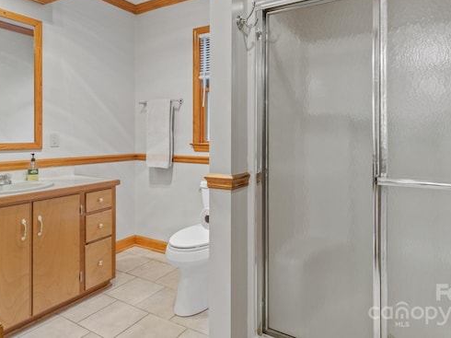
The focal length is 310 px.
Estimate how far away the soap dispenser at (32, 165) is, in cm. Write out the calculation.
Endpoints: (33, 153), (31, 180)
Physical size: about 20.3 cm
Apparent size = sqrt((33 - 31)^2 + (180 - 153)^2) = 27 px
Depth = focal length * physical size / apparent size = 310 * 20.3 / 27 = 233.1 cm
